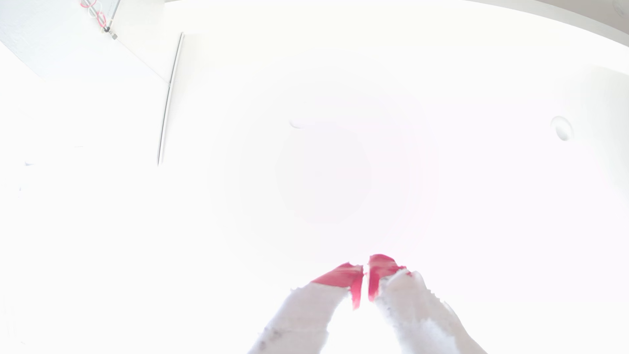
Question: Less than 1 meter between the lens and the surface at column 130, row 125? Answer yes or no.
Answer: yes

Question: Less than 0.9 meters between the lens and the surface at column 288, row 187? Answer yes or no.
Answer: yes

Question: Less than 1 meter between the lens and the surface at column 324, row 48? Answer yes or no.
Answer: yes

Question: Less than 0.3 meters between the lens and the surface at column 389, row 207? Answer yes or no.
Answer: no

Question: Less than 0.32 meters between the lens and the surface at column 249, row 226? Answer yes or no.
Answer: no

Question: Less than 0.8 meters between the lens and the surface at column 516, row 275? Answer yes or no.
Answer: yes

